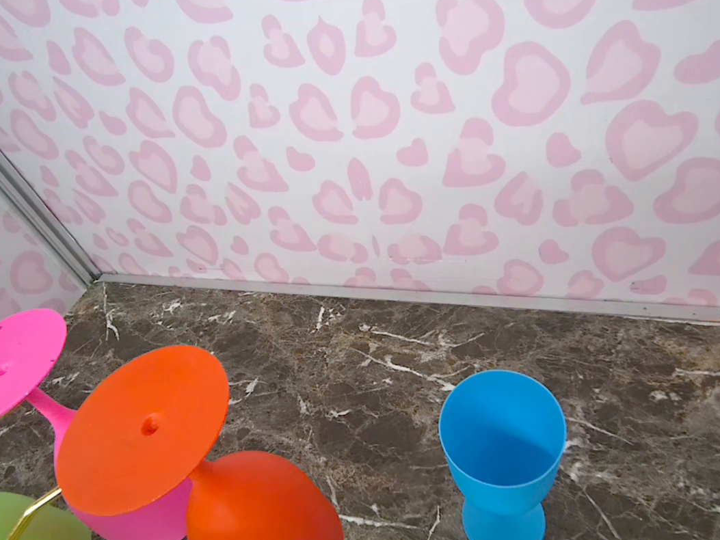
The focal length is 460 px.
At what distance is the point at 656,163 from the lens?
0.450 metres

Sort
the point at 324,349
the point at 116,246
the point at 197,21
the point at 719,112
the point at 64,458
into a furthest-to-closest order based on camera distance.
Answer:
1. the point at 116,246
2. the point at 324,349
3. the point at 197,21
4. the point at 719,112
5. the point at 64,458

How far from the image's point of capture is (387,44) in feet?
1.536

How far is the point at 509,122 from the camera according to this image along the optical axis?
47.5 cm

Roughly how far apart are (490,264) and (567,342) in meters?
0.134

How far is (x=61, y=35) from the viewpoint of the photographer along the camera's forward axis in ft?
1.917

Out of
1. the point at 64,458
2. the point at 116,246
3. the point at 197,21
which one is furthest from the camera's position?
the point at 116,246

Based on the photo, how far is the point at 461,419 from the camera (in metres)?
0.335

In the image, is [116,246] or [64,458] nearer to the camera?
[64,458]

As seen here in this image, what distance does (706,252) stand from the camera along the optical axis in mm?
488

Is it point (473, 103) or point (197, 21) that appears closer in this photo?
point (473, 103)

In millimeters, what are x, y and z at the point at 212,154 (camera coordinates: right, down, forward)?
(-192, -137, 629)

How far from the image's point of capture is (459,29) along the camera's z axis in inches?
17.27

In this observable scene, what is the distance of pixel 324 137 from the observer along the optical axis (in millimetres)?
556

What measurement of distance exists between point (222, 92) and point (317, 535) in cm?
47.6

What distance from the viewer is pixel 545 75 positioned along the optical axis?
1.434 feet

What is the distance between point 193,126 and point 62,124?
21.6cm

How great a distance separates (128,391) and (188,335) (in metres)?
0.512

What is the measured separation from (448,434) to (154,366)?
20.4cm

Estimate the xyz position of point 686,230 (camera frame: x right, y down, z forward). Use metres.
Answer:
(0.346, -0.037, 0.481)

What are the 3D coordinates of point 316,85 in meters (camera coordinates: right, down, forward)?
(-0.046, -0.181, 0.519)

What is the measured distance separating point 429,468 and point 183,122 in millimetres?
491

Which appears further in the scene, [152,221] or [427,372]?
[152,221]
